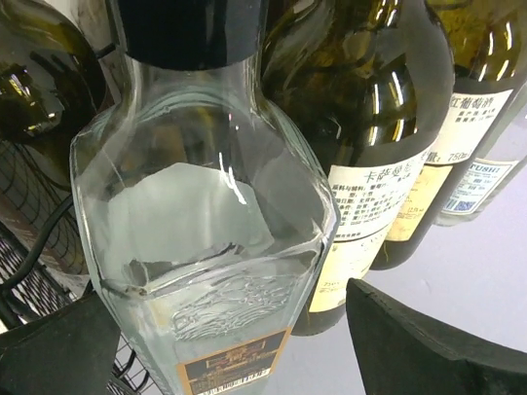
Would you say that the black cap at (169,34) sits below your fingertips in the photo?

no

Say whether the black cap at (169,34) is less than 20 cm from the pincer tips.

yes

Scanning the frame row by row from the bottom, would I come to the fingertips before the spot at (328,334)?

no

